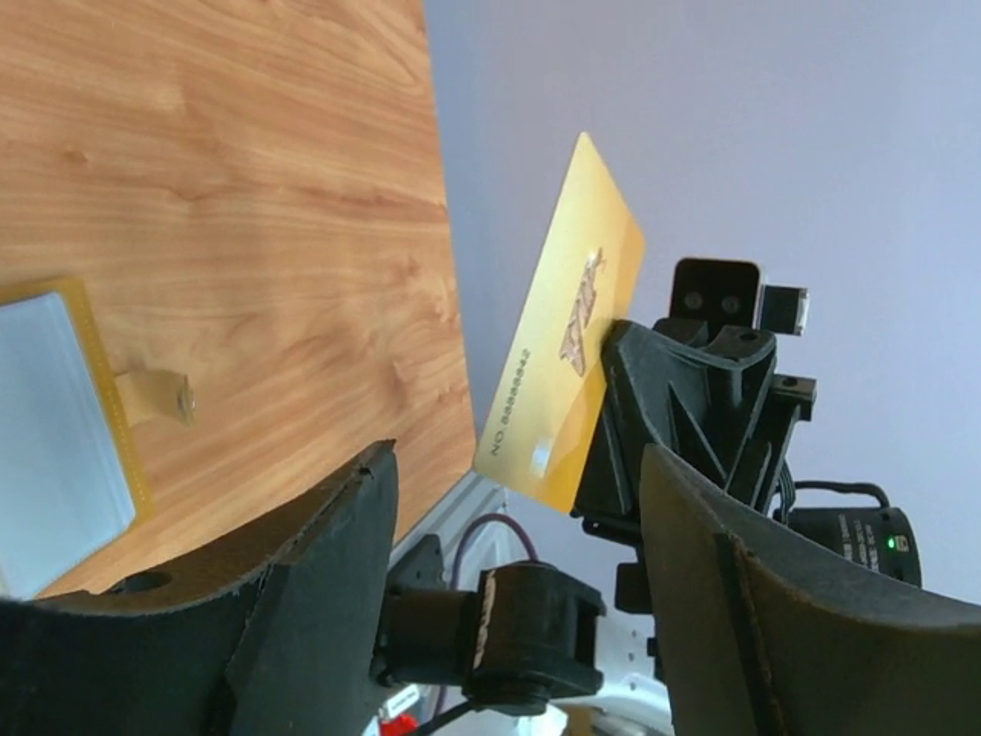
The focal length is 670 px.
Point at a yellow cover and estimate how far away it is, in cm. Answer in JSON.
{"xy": [531, 456], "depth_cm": 15.8}
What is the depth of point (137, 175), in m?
0.287
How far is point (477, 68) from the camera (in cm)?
65.4
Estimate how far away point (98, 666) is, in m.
0.047
